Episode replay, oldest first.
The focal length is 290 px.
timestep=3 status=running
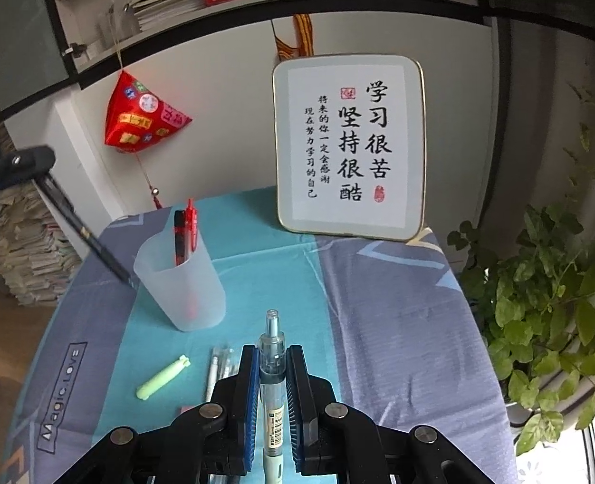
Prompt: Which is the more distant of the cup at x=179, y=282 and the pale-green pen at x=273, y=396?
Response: the cup

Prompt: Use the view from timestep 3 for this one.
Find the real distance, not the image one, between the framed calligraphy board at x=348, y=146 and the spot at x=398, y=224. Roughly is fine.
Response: approx. 11 centimetres

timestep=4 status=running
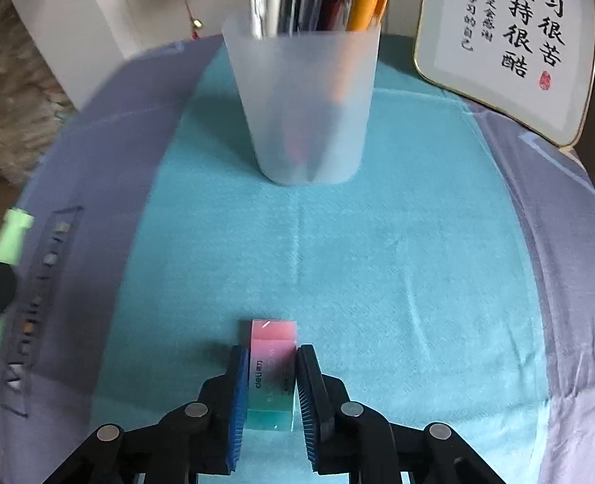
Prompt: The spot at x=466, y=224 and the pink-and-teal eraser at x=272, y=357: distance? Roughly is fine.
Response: approx. 13 centimetres

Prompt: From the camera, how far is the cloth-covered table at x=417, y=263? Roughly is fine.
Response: approx. 15 centimetres

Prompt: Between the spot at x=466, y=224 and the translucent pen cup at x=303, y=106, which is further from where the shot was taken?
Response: the spot at x=466, y=224

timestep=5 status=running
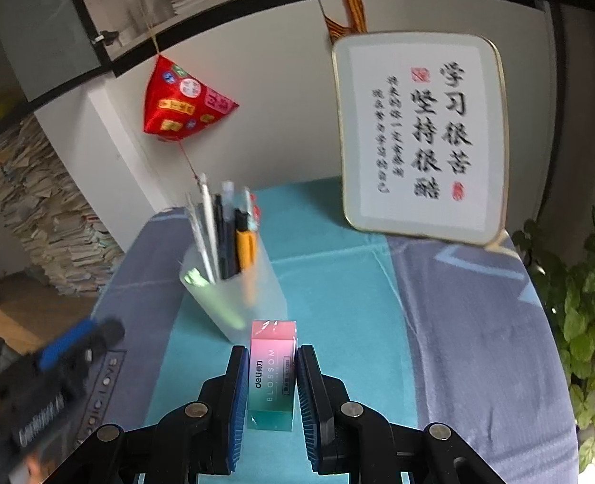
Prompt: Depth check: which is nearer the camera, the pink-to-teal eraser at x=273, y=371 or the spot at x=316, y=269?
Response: the pink-to-teal eraser at x=273, y=371

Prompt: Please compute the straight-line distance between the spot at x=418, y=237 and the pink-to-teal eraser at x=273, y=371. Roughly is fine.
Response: approx. 26 centimetres

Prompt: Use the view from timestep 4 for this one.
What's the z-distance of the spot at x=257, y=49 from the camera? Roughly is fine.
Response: approx. 10 centimetres

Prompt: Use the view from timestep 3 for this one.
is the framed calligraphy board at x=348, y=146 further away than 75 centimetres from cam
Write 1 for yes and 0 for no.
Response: 0

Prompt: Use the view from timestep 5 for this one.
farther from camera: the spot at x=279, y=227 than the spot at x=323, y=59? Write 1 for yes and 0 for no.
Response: 0

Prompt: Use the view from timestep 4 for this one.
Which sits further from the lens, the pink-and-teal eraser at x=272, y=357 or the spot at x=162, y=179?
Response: the spot at x=162, y=179

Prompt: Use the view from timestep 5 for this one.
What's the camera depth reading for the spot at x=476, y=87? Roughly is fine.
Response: approx. 24 centimetres

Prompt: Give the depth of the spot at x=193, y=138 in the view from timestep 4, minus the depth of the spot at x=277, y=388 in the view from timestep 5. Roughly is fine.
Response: 10 centimetres

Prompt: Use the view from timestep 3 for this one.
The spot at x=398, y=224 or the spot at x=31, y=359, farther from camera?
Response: the spot at x=31, y=359

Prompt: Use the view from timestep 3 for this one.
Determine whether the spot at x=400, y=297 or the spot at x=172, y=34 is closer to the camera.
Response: the spot at x=400, y=297

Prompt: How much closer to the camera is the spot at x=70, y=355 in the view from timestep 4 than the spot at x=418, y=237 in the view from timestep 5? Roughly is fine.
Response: 20 centimetres

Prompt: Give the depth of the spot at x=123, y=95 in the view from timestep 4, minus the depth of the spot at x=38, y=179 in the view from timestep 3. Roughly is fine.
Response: 12 centimetres

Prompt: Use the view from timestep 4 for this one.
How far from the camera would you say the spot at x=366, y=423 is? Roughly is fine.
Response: approx. 7 centimetres

